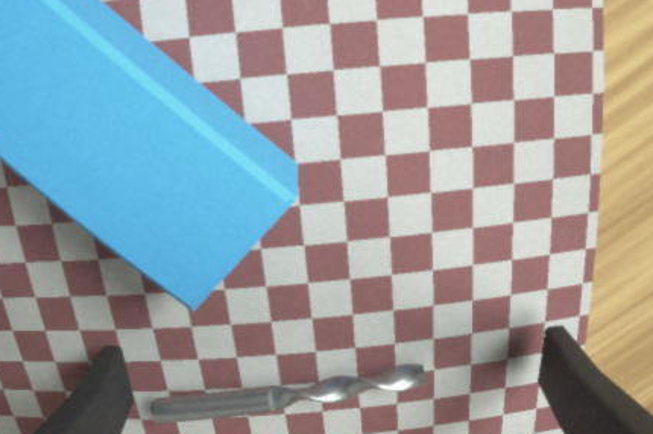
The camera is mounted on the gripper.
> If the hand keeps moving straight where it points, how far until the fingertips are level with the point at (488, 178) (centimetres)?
0.6 centimetres
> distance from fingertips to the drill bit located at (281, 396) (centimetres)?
1.3 centimetres
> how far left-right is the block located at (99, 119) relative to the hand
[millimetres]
left by 37 millimetres
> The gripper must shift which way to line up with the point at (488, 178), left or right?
right
